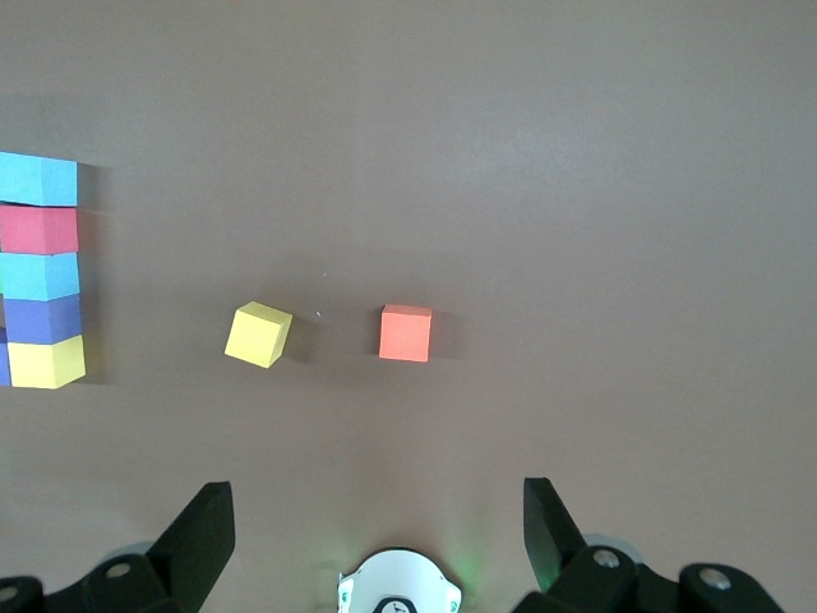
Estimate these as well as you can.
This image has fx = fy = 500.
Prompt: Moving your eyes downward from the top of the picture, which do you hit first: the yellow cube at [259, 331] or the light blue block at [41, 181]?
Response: the light blue block

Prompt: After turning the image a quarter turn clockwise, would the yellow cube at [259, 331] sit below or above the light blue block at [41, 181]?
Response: below

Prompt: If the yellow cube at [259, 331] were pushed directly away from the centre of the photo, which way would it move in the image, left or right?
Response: left

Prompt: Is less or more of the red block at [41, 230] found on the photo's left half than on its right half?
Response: more

